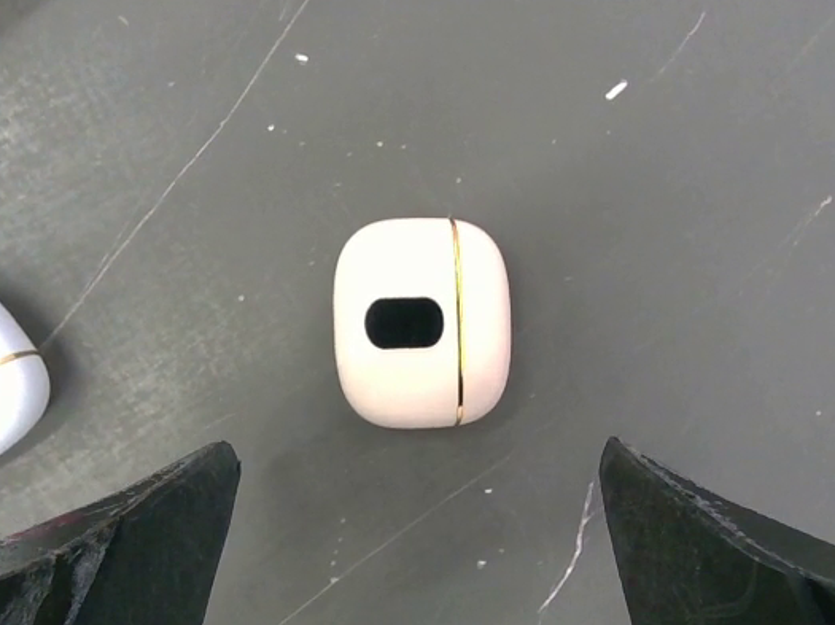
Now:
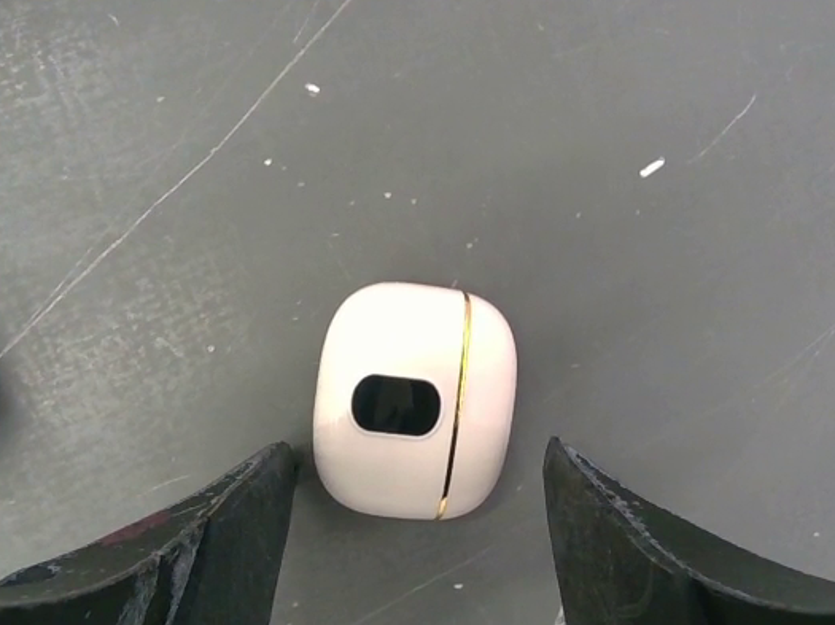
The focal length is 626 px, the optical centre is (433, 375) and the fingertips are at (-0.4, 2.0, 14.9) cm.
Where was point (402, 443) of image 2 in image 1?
[415, 356]
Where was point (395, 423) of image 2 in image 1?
[405, 339]
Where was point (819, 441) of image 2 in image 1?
[810, 325]
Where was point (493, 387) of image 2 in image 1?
[488, 296]
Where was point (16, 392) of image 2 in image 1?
[80, 354]
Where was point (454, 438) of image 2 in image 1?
[459, 347]
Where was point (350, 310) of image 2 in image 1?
[353, 247]
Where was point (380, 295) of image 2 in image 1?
[378, 230]
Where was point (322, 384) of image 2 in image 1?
[337, 315]
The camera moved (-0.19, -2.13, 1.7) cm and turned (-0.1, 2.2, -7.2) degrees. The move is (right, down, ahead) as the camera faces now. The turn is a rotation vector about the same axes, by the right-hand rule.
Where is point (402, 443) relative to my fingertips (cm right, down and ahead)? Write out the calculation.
Same point in image 1: (415, 356)
Lens distortion: small
Without the rotation = (415, 356) rotated by (0.1, -2.2, 7.2) degrees = (394, 351)
Disparity in y = 351 - 443 = -92 px
Pixels from centre = 351 - 375 = -24 px
Depth = (focal length * move down - pixels from centre * move ahead) / disparity = (626 * (-2.13) - (-24) * 1.7) / (-92) = (-1333.38 - (-40.8)) / (-92) = -1292.58 / (-92) = 14.0 cm
Right of the camera = (x - centre x) * depth / focal length = (402 - 433) * 14.0 / 626 = -0.7 cm
Down from the camera = (y - centre y) * depth / focal length = (443 - 375) * 14.0 / 626 = 1.5 cm
Offset = (right, down, depth) - fingertips = (-0.7, 1.5, 14.0) - (-0.4, 2.0, 14.9) = (-0.3, -0.5, -0.9) cm
Between the fingers? maybe
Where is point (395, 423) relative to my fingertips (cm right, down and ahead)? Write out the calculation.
Same point in image 1: (405, 339)
Lens distortion: small
Without the rotation = (405, 339) rotated by (0.1, -2.2, 7.2) degrees = (386, 333)
Disparity in y = 333 - 423 = -90 px
Pixels from centre = 333 - 375 = -42 px
Depth = (focal length * move down - pixels from centre * move ahead) / disparity = (626 * (-2.13) - (-42) * 1.7) / (-90) = (-1333.38 - (-71.4)) / (-90) = -1261.98 / (-90) = 14.0 cm
Right of the camera = (x - centre x) * depth / focal length = (395 - 433) * 14.0 / 626 = -0.8 cm
Down from the camera = (y - centre y) * depth / focal length = (423 - 375) * 14.0 / 626 = 1.1 cm
Offset = (right, down, depth) - fingertips = (-0.8, 1.1, 14.0) - (-0.4, 2.0, 14.9) = (-0.4, -0.9, -0.9) cm
Between the fingers? maybe
